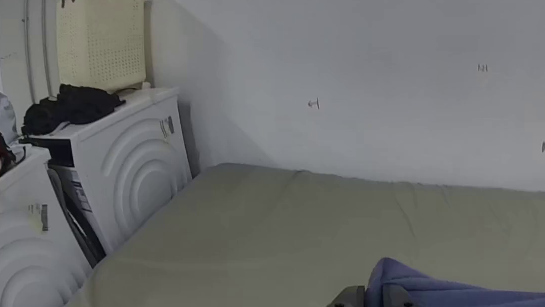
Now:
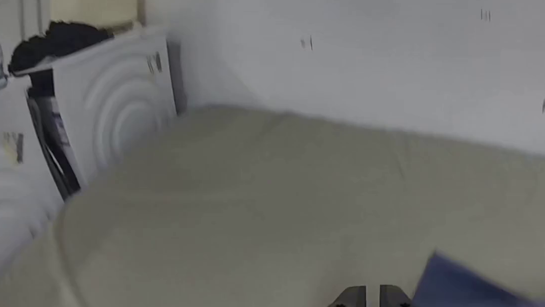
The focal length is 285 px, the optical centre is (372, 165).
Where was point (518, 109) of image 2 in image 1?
[519, 152]
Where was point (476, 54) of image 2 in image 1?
[476, 103]
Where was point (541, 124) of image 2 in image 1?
[543, 163]
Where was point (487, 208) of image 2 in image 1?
[496, 253]
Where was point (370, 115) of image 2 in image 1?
[378, 169]
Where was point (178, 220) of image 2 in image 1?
[204, 286]
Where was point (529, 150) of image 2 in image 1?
[533, 189]
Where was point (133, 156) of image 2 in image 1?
[151, 218]
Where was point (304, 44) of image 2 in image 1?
[310, 104]
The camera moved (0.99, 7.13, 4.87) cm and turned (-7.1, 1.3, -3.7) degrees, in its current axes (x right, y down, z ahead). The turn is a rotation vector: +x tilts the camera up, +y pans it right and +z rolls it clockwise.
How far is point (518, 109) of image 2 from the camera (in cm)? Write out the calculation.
Same point in image 1: (519, 152)
Lens distortion: too large to triangulate
Depth ≈ 102.5 cm
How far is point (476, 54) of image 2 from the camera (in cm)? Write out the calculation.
Same point in image 1: (476, 103)
Lens distortion: too large to triangulate
Depth ≈ 96.4 cm
